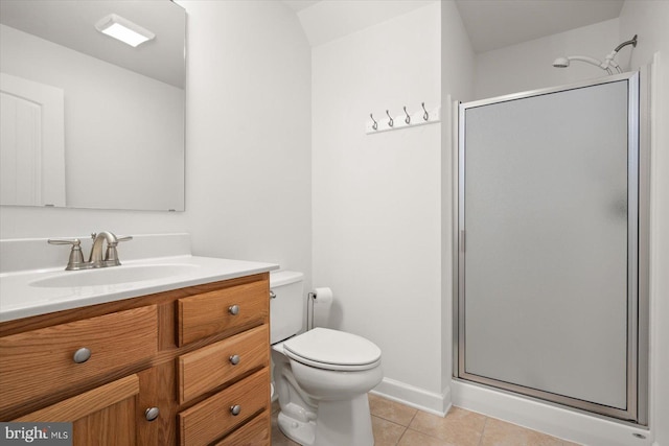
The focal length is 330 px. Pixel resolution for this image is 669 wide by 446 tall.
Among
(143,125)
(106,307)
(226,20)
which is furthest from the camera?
(226,20)

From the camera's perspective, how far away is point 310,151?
90.4 inches

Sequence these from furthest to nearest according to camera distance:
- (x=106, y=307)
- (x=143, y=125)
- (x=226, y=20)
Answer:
1. (x=226, y=20)
2. (x=143, y=125)
3. (x=106, y=307)

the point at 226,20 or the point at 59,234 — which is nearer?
the point at 59,234

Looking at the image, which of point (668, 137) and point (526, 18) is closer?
point (668, 137)

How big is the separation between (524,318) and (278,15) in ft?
7.36

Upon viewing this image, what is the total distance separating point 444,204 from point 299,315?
102cm

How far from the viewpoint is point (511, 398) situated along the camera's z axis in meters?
1.76

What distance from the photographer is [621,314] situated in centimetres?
157

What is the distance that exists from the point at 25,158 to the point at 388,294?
174 cm

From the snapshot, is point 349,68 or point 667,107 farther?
point 349,68

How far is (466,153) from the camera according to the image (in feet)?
6.37

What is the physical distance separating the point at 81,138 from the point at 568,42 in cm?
300

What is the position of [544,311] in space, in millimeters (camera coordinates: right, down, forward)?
(1097, 465, 1732)

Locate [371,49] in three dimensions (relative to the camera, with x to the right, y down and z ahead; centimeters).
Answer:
(23, -108, 205)

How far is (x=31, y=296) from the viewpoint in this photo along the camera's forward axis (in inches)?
28.0

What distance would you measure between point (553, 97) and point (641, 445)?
167 centimetres

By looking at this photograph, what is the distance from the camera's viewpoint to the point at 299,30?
2180mm

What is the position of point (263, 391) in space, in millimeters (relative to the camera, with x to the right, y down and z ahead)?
(-248, 591, 1162)

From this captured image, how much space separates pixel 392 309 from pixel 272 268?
1034 mm

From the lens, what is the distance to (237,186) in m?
1.73

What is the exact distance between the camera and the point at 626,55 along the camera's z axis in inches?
79.3

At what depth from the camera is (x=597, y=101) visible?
5.28 ft
